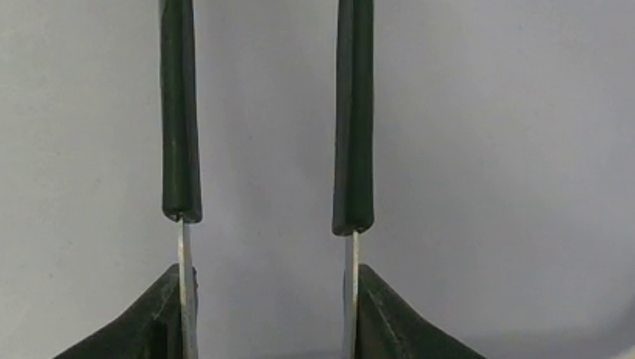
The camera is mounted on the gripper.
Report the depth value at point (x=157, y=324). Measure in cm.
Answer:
That's 10.1 centimeters.
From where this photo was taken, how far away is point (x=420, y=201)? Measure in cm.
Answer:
The depth is 20.1 centimeters.
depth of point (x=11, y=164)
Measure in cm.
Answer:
Point (x=11, y=164) sits about 17.2 centimeters away.
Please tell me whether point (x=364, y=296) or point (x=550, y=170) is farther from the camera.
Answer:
I'd go with point (x=550, y=170).
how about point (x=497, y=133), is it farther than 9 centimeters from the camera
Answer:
Yes.
